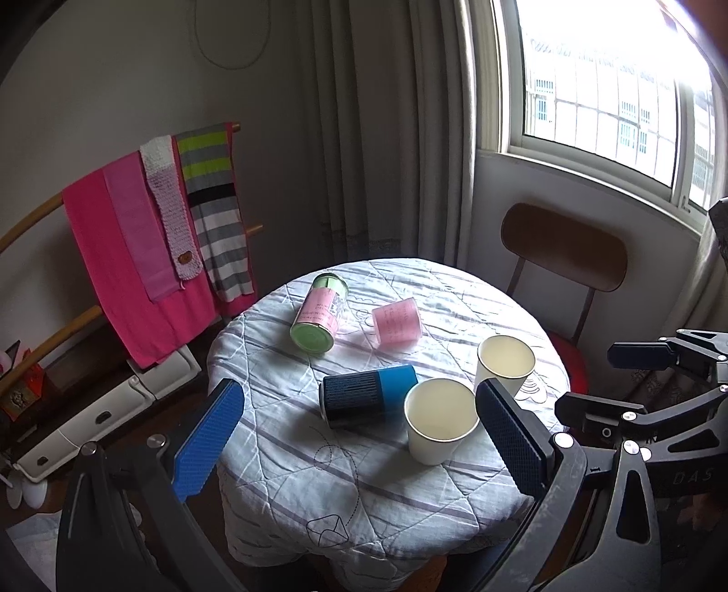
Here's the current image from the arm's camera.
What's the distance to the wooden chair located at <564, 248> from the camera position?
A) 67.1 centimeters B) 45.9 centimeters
A
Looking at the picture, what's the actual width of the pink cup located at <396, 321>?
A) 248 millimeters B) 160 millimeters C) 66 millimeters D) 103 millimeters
C
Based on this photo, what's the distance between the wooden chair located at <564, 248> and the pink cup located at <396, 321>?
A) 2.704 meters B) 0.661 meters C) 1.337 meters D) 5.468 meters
B
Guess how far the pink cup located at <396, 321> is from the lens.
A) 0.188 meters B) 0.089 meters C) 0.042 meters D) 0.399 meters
D
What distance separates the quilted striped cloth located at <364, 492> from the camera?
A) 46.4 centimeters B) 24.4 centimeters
B
